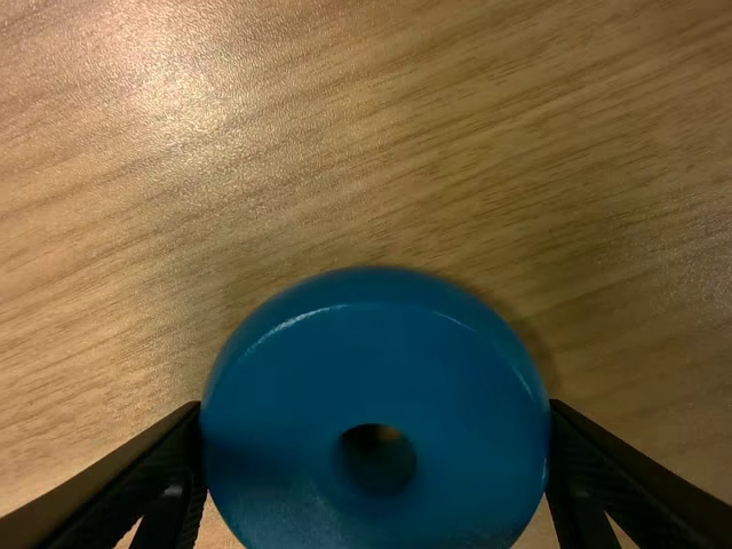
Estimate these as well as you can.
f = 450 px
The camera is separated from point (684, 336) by 9.3cm.
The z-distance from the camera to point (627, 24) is 7.9cm.
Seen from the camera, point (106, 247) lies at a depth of 9.1cm.
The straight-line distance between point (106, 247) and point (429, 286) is 6.6cm.
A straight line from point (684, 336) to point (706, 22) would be 6.0cm long.
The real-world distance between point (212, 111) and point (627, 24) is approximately 7.7cm.
